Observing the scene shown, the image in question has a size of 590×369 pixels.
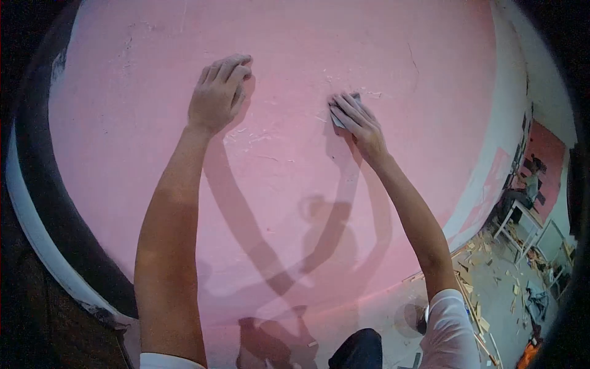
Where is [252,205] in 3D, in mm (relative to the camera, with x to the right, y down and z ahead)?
(-110, 36, 479)

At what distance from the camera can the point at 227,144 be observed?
1.220 ft

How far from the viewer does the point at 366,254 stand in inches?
32.67

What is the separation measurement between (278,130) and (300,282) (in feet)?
2.220

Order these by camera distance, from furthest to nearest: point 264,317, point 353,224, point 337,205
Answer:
1. point 264,317
2. point 353,224
3. point 337,205

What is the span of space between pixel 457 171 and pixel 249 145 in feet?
9.307

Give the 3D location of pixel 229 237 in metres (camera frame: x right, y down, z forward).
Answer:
(-0.191, 0.135, 0.518)

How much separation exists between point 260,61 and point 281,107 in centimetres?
11.2

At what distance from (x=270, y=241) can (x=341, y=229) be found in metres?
0.247

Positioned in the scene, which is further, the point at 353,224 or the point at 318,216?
the point at 353,224

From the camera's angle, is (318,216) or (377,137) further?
(318,216)

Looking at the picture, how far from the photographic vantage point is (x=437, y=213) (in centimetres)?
233.7

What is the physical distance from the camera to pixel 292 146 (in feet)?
1.363

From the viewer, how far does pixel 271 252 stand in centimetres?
60.5

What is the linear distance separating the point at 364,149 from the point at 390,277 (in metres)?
1.227

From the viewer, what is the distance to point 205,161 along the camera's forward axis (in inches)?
14.76

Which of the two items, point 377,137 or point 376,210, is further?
point 376,210

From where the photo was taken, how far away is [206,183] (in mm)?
406

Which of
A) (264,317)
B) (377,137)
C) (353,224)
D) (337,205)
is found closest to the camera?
(377,137)

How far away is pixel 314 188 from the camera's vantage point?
0.497 m

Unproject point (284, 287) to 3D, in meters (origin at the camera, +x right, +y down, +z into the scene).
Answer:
(-0.049, 0.436, 0.784)

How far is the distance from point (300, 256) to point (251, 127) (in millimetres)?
479

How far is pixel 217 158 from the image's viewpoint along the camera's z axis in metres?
0.381
